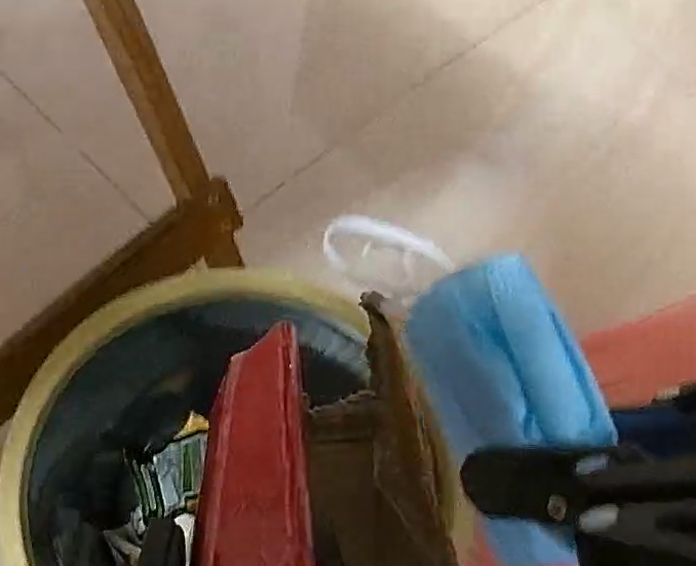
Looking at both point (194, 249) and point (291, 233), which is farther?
point (291, 233)

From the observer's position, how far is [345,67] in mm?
799

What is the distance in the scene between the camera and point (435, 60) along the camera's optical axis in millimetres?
844

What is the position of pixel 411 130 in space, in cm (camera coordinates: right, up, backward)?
(8.2, 19.1, -77.7)

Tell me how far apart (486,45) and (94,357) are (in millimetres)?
771

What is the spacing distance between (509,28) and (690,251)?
1.400 feet

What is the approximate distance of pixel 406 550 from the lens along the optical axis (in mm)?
115

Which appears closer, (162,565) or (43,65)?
(162,565)

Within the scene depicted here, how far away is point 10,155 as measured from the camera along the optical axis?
683mm

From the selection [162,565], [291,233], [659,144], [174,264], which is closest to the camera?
[162,565]

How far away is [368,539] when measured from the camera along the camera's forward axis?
0.116 meters

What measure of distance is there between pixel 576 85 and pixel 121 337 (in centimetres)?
81.5

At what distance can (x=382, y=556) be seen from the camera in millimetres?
114

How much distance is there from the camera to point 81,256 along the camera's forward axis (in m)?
0.654

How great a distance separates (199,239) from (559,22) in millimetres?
807

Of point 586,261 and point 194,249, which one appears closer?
point 194,249

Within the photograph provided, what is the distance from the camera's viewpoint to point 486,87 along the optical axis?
2.764 ft

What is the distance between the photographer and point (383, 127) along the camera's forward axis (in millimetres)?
768

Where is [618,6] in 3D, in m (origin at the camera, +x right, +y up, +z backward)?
(0.528, 0.535, -1.048)

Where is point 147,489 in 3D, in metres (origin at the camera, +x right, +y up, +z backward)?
(-0.153, -0.158, -0.451)

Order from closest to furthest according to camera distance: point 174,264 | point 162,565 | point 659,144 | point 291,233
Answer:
1. point 162,565
2. point 174,264
3. point 291,233
4. point 659,144

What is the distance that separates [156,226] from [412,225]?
35.0 cm

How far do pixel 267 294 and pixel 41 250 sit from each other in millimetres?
429
